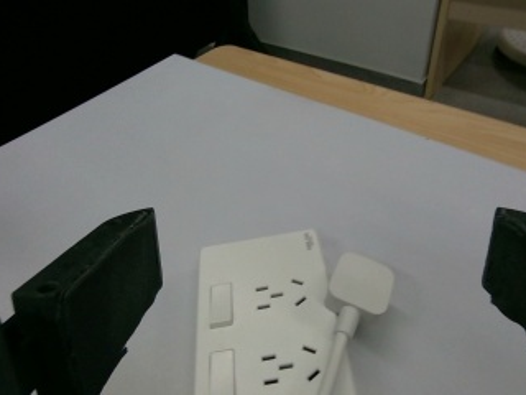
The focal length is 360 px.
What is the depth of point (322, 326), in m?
0.208
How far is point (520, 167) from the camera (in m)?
0.345
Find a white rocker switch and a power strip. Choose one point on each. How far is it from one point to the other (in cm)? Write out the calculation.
White rocker switch: pixel (222, 290), depth ~ 23.1 cm
Power strip: pixel (265, 320), depth ~ 21.4 cm
Gap across the image ~ 3.2 cm
Depth gap = 23.1 - 21.4 = 1.7 cm
Distance = sqrt(gap across the image**2 + depth gap**2) = sqrt(3.2**2 + 1.7**2) = 3.6 cm
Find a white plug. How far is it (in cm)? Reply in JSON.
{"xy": [362, 280], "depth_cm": 21.3}
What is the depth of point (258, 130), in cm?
39.1
